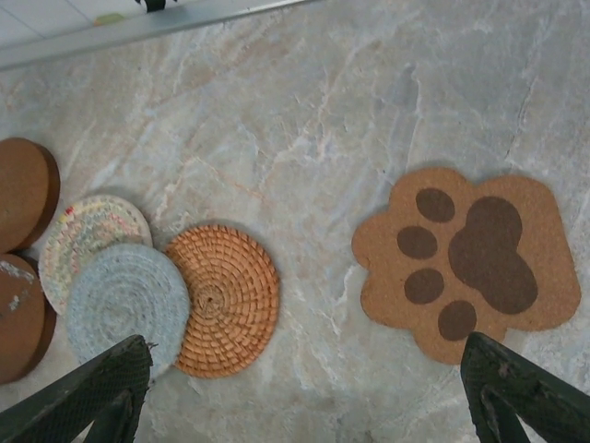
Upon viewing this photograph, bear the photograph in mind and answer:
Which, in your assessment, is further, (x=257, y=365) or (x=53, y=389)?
(x=257, y=365)

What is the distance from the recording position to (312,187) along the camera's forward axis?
0.832 feet

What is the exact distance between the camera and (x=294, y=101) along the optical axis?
0.269 m

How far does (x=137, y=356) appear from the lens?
89 millimetres

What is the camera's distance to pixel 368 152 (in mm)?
247

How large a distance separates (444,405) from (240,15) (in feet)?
1.074

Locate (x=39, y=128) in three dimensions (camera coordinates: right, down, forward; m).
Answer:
(-0.249, -0.089, 0.342)

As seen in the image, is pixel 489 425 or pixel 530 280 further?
pixel 530 280

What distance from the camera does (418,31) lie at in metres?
0.251

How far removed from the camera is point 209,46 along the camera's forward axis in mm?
300

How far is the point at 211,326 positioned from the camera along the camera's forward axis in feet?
0.829

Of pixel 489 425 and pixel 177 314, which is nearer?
pixel 489 425

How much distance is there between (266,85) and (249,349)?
0.638 feet

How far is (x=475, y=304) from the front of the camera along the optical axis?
0.684 ft

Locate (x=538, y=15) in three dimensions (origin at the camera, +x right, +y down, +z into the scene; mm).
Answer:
(155, -133, 230)

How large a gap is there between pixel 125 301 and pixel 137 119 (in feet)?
0.505

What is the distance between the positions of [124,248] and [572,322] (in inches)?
11.57
